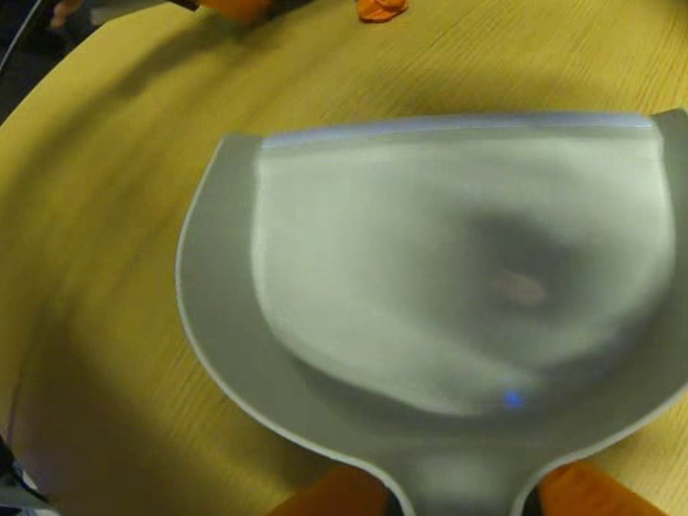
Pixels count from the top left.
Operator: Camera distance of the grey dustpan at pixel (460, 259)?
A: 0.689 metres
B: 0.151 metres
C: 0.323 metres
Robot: B
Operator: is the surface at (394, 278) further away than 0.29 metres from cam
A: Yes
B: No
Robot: B
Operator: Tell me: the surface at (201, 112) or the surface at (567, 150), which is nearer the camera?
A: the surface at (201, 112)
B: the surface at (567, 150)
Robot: B
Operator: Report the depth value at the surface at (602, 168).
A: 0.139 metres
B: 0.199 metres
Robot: A
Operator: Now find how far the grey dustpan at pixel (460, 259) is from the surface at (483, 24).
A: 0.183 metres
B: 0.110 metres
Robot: A
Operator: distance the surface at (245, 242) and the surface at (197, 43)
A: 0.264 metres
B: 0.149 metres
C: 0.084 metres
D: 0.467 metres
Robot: A
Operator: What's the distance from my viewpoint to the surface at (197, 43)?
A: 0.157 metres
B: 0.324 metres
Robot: B
